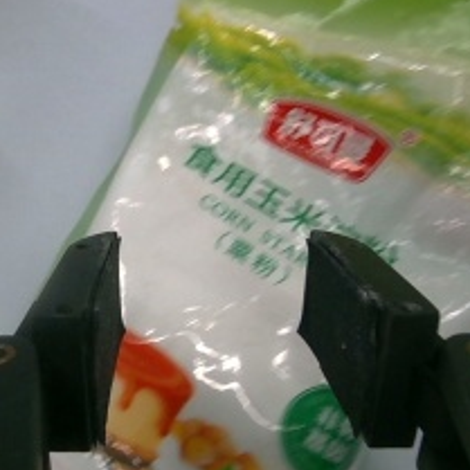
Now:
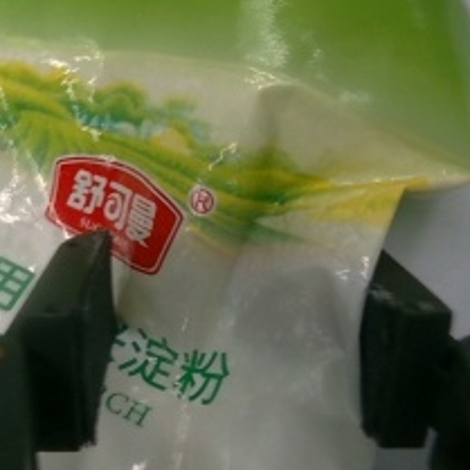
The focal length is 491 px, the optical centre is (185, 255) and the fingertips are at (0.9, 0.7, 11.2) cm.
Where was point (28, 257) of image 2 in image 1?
[250, 163]
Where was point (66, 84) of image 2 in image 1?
[288, 48]
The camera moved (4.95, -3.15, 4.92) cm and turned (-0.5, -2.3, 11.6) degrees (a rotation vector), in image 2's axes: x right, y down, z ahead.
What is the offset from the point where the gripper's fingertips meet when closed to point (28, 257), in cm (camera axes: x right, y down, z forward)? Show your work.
Match in image 1: (250, 163)
Lens distortion: small
With the camera's turn undone = (250, 163) rotated by (0.5, 2.3, -11.6) degrees = (250, 145)
Shift in x = 250 − 28 = 222 px
Pixels from centre = 250 − 185 = 65 px
Depth = (focal length × move right − pixels from centre × move ahead) / shift = (491 × 4.95 − 65 × 4.92) / 222 = (2430.45 − 319.8) / 222 = 2110.65 / 222 = 9.5 cm
Right of the camera = (x − centre x) × depth / focal length = (28 − 185) × 9.5 / 491 = -3.0 cm
Down from the camera = (y − centre y) × depth / focal length = (257 − 255) × 9.5 / 491 = 0.0 cm
Offset = (right, down, depth) − fingertips = (-3.0, 0.0, 9.5) − (0.9, 0.7, 11.2) = (-3.9, -0.7, -1.7) cm
If I closed now, would that point be between the fingertips? maybe
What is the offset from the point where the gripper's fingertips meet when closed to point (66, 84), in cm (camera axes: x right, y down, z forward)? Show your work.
Match in image 1: (288, 48)
Lens distortion: small
With the camera's turn undone = (288, 48) rotated by (0.5, 2.3, -11.6) degrees = (264, 23)
Shift in x = 264 − 66 = 198 px
Pixels from centre = 264 − 185 = 79 px
Depth = (focal length × move right − pixels from centre × move ahead) / shift = (491 × 4.95 − 79 × 4.92) / 198 = (2430.45 − 388.68) / 198 = 2041.77 / 198 = 10.3 cm
Right of the camera = (x − centre x) × depth / focal length = (66 − 185) × 10.3 / 491 = -2.5 cm
Down from the camera = (y − centre y) × depth / focal length = (84 − 255) × 10.3 / 491 = -3.6 cm
Offset = (right, down, depth) − fingertips = (-2.5, -3.6, 10.3) − (0.9, 0.7, 11.2) = (-3.4, -4.3, -0.9) cm
If I closed now, would that point be between the fingertips? no
